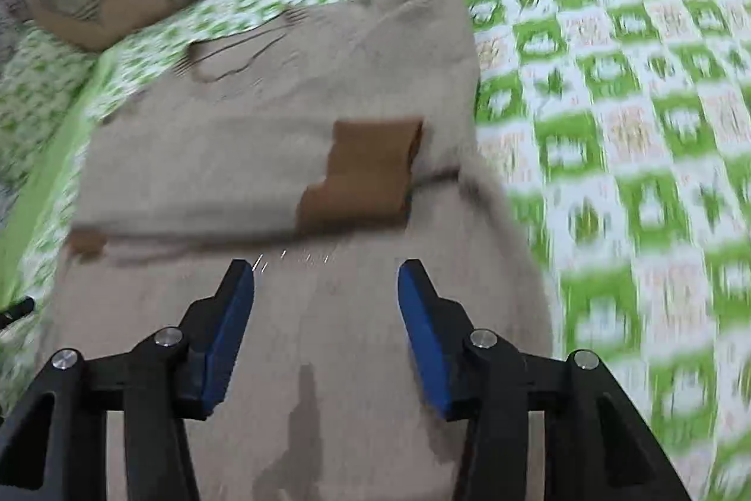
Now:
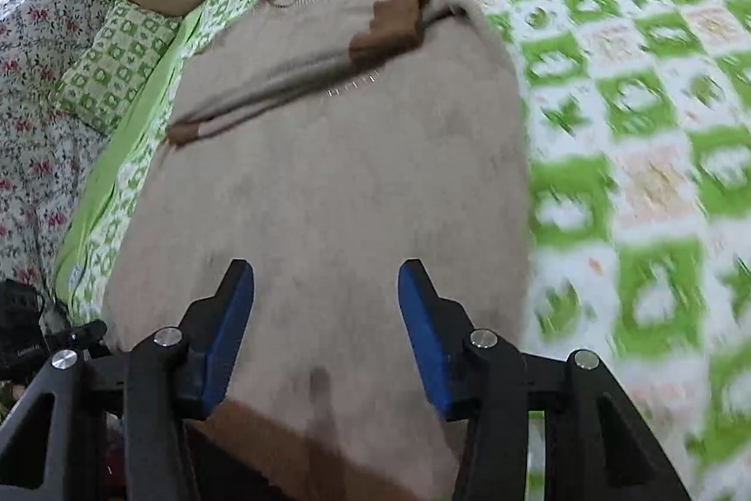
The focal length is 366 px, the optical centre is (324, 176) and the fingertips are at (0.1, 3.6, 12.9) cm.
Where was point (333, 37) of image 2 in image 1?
[273, 170]
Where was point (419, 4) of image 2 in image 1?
[404, 155]
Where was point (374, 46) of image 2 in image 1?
[334, 215]
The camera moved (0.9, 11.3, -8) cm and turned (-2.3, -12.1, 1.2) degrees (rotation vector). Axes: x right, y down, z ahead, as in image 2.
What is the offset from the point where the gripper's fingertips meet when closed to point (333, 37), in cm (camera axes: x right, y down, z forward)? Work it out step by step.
In image 1: (273, 170)
Lens distortion: small
With the camera's turn undone = (273, 170) rotated by (2.3, 12.1, -1.2) degrees = (350, 156)
Disparity in y = 156 - 37 = 119 px
Pixels from centre = 156 - 176 = -20 px
Depth = (focal length * move down - pixels from centre * move ahead) / disparity = (366 * 11.3 - (-20) * (-8)) / 119 = (4135.8 - 160) / 119 = 3975.8 / 119 = 33.4 cm
Right of the camera: about 0.8 cm
Down from the camera: about -13.4 cm
Offset = (right, down, depth) - fingertips = (0.8, -13.4, 33.4) - (0.1, 3.6, 12.9) = (0.7, -17.0, 20.5) cm
Between the fingers? no
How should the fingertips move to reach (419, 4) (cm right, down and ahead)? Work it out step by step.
In image 1: (404, 155)
Lens distortion: too large to triangulate
Estimated depth: about 25.8 cm
Right of the camera: about 7.4 cm
Down from the camera: about -13.5 cm
Offset = (right, down, depth) - fingertips = (7.4, -13.5, 25.8) - (0.1, 3.6, 12.9) = (7.3, -17.1, 12.9) cm
Between the fingers? no
